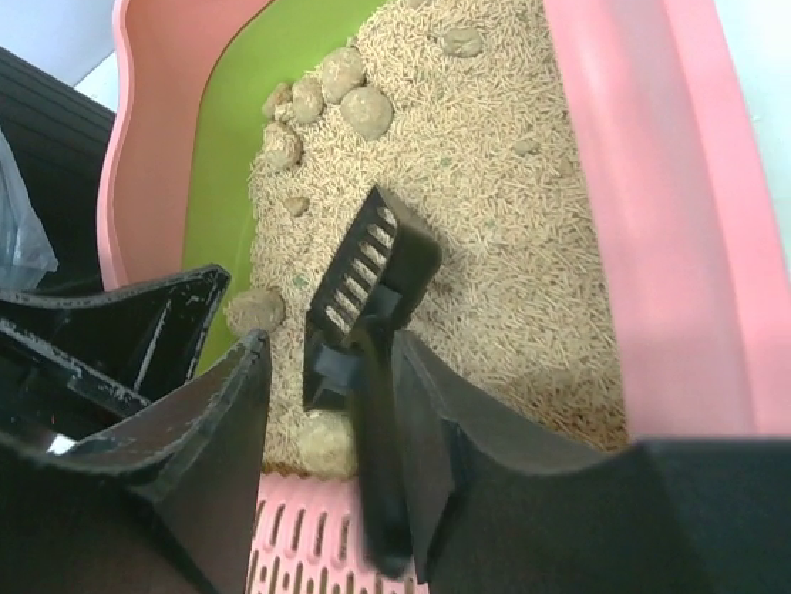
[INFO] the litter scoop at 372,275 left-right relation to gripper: Right.
